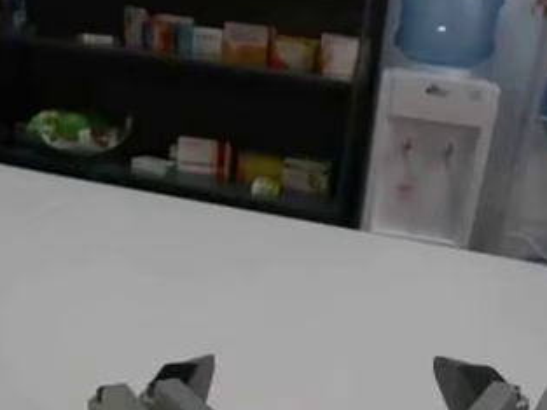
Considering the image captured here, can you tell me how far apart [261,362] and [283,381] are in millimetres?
25

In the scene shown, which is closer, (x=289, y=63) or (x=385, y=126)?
(x=385, y=126)

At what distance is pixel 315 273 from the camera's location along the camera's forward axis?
0.52 meters

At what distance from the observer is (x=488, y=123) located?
56.06 inches

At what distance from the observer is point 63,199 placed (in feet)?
2.12

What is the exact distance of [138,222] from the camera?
60.0 centimetres

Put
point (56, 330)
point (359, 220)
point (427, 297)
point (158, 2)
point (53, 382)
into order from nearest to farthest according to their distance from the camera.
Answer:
point (53, 382)
point (56, 330)
point (427, 297)
point (359, 220)
point (158, 2)

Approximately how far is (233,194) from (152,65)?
59.3 centimetres

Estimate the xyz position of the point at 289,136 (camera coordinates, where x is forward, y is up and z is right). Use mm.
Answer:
(1938, 226, 55)

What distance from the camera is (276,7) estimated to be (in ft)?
6.04

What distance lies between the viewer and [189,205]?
659 millimetres

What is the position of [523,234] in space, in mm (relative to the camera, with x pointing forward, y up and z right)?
(1825, -97, 815)

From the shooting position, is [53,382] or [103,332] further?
[103,332]

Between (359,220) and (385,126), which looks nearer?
(385,126)

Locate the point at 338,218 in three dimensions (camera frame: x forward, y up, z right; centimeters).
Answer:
(170.2, -4.3, 19.4)

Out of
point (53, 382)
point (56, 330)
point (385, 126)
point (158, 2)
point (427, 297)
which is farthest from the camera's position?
point (158, 2)

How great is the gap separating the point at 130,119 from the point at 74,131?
0.793 ft

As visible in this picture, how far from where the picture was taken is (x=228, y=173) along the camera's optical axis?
196.5 cm

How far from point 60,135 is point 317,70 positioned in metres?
0.87

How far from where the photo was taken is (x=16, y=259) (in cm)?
49.6

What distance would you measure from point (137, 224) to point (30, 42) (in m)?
1.49

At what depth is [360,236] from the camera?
0.61 m

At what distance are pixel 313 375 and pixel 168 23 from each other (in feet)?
5.68
